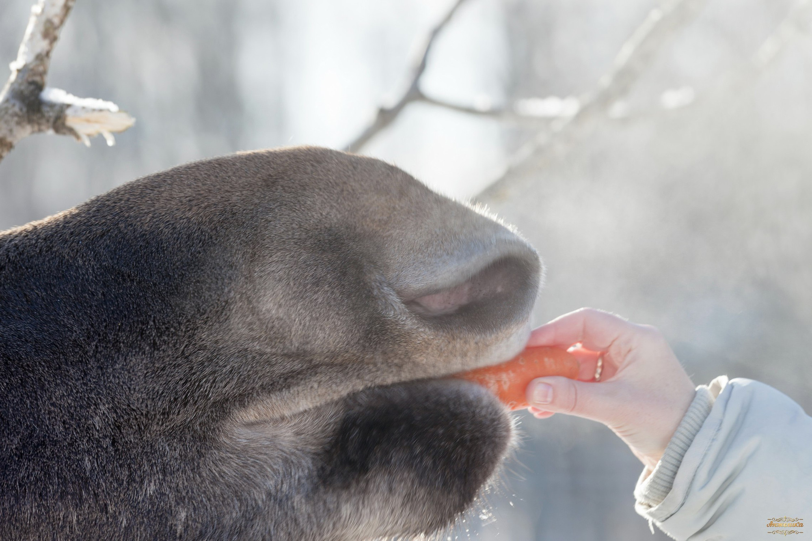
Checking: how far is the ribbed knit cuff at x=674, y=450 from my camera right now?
0.544 metres
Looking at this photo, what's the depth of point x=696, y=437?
0.540 metres
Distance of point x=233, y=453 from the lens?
0.422 metres
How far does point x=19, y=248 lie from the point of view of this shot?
0.441 metres
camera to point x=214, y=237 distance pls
0.435 metres
